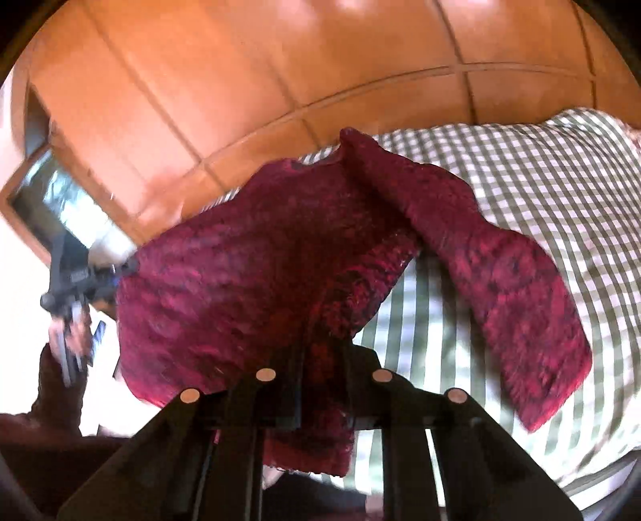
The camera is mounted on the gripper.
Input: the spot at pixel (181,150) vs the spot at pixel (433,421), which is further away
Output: spot at pixel (181,150)
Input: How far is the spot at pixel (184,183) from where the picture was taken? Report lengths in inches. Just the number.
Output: 31
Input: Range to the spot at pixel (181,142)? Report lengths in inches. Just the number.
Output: 25
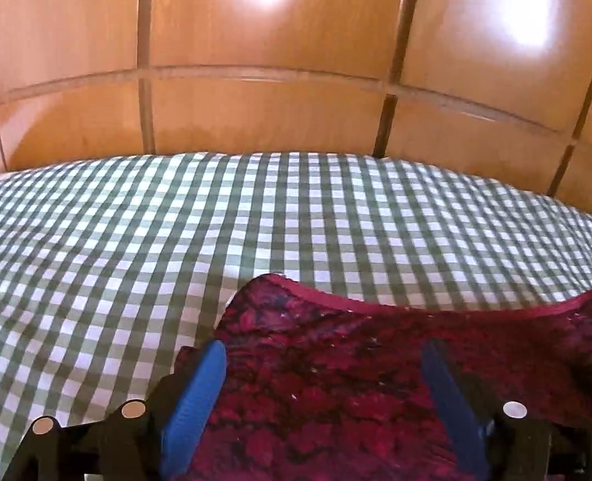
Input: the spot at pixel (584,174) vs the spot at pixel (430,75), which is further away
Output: spot at pixel (584,174)
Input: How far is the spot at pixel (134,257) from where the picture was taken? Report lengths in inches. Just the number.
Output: 13
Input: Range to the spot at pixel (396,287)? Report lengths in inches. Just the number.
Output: 12
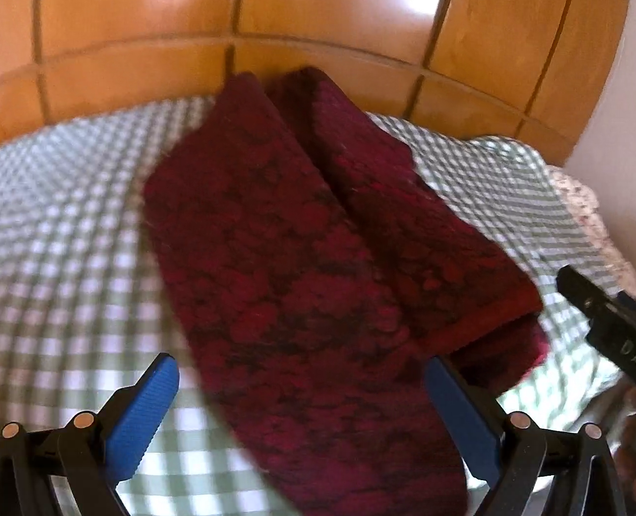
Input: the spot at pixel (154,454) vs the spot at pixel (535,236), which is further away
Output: spot at pixel (535,236)
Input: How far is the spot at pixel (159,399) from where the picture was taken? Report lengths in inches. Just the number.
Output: 3
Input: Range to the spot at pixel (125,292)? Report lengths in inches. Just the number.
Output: 8
